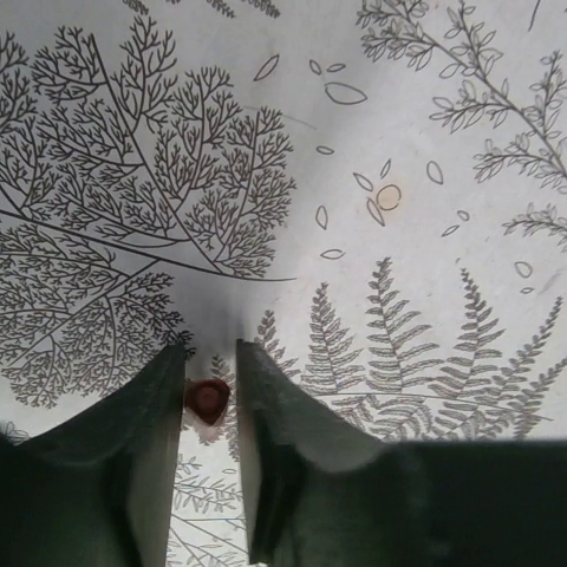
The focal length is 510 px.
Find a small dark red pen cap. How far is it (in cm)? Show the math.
Pixel: (207, 398)
Edges: (190, 383), (223, 410)
Size in the image = sqrt((223 - 190)^2 + (410 - 383)^2) = 43 px
Actual size ≈ 1.3 cm
Depth = focal length * actual size / size in the image = 510 * 1.3 / 43 = 15.4 cm
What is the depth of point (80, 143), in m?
0.117
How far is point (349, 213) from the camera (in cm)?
14.0
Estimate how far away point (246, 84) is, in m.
0.118
